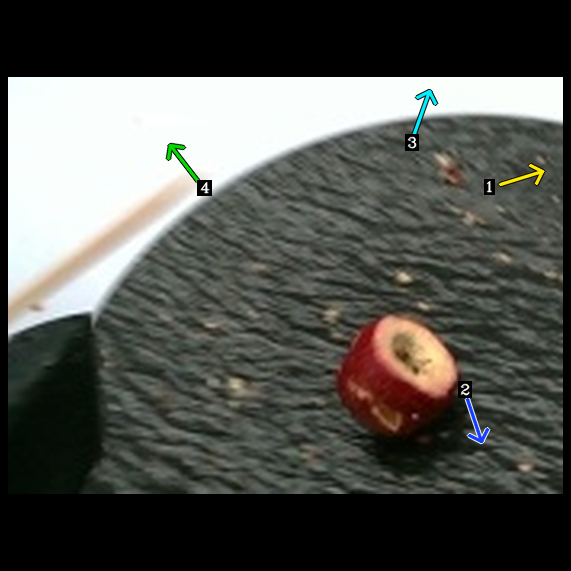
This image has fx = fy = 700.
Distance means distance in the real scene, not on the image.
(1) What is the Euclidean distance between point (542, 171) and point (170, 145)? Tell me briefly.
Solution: Estimated: 7.0 in.
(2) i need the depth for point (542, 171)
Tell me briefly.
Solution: Its depth is about 8.8 in.
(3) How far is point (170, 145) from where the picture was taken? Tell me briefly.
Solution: Somewhere near 13.1 in.
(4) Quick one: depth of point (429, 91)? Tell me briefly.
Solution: About 11.7 in.
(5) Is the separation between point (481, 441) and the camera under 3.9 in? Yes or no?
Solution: No.
